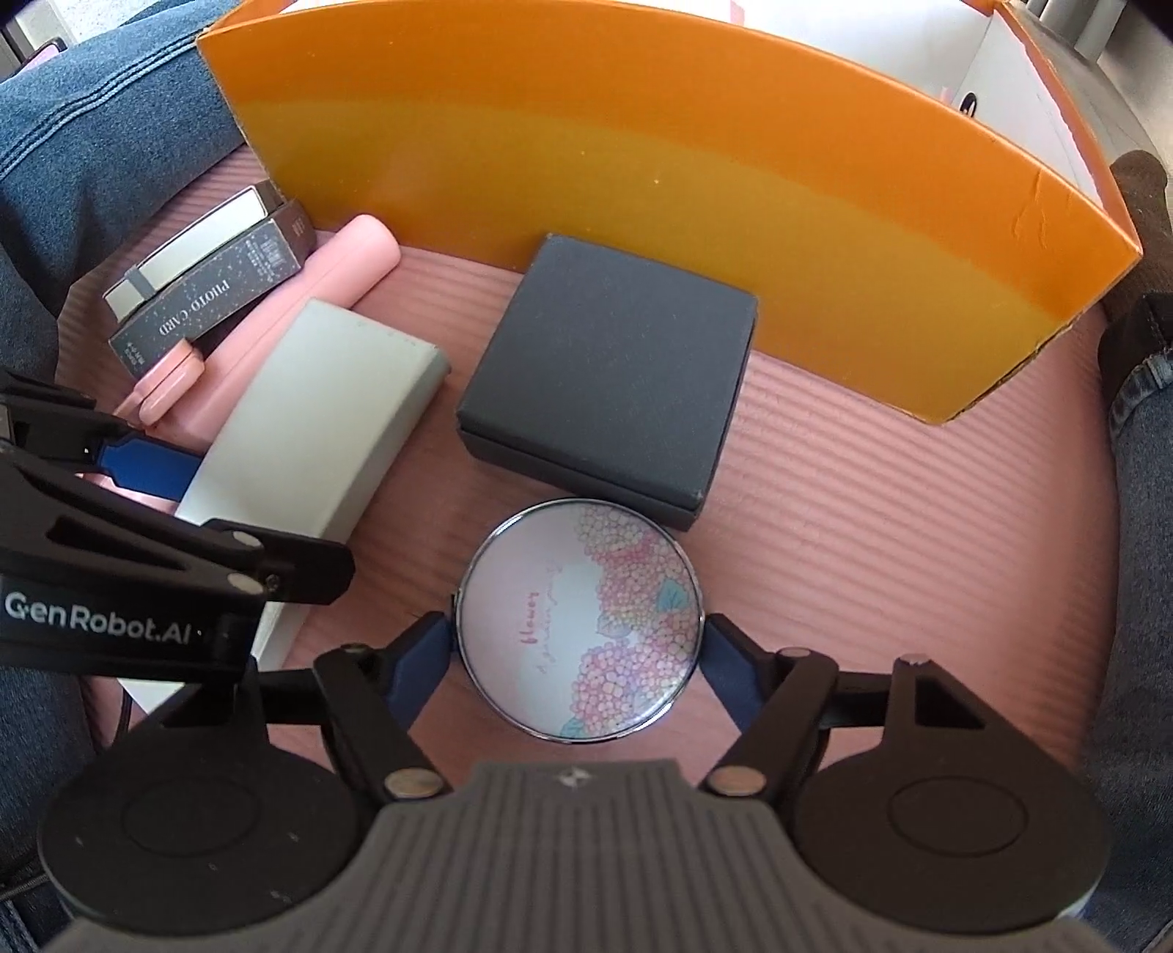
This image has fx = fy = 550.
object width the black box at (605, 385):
7.1 centimetres
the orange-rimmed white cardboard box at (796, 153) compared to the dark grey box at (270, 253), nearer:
the orange-rimmed white cardboard box
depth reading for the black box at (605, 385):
14.9 centimetres
